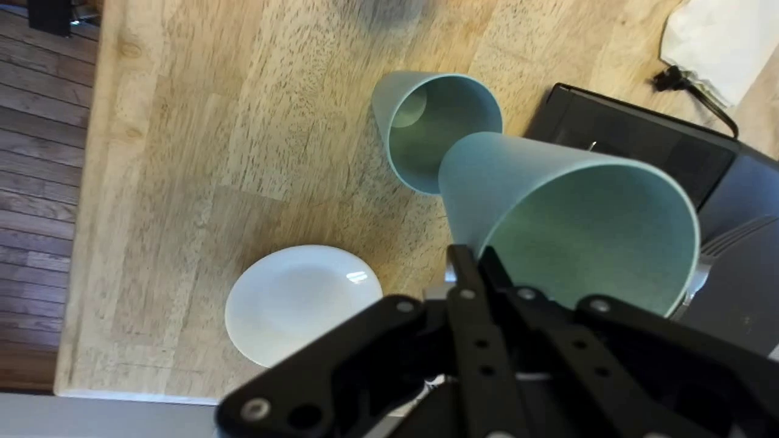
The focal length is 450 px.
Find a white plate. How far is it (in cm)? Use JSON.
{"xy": [309, 285], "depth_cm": 49.4}
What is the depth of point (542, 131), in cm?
44.3
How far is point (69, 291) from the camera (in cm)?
43.4
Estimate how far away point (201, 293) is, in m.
0.469
